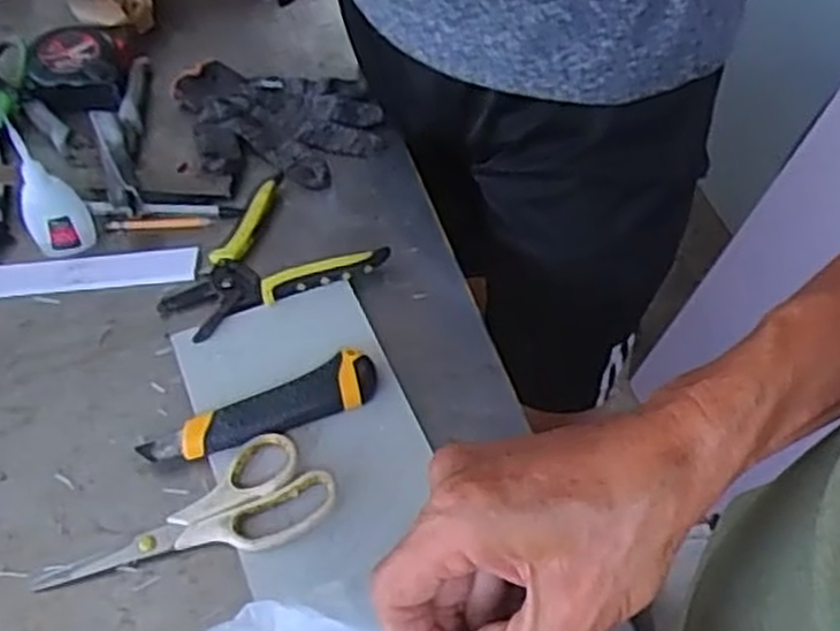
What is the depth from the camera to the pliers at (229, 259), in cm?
68.9
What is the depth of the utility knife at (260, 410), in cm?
60.5
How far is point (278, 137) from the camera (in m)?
0.77
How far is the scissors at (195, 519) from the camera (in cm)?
56.7
